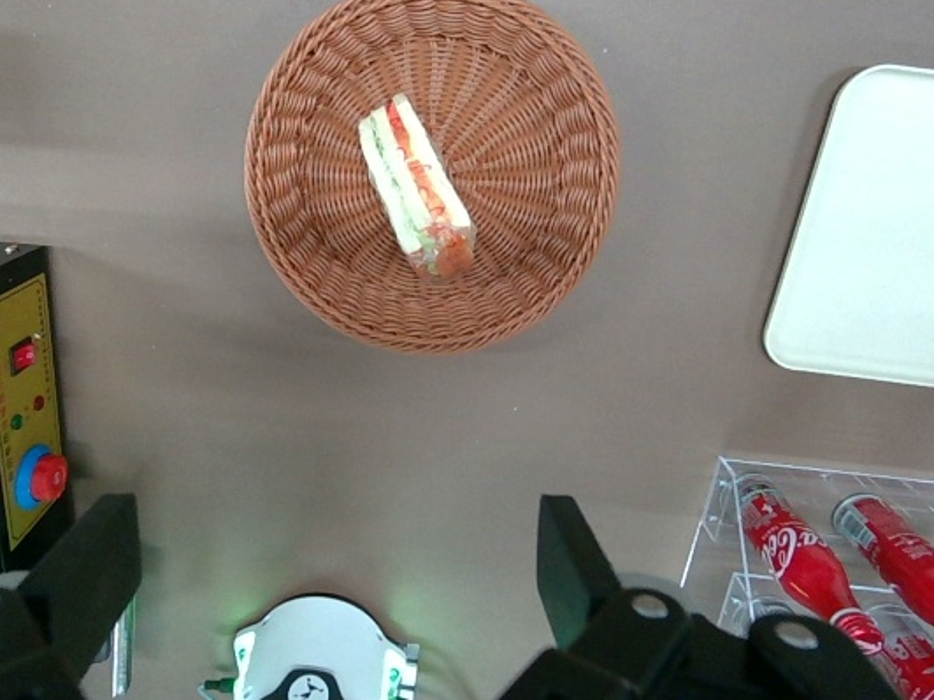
Do you have the sandwich in sight? (Y/N)
Y.
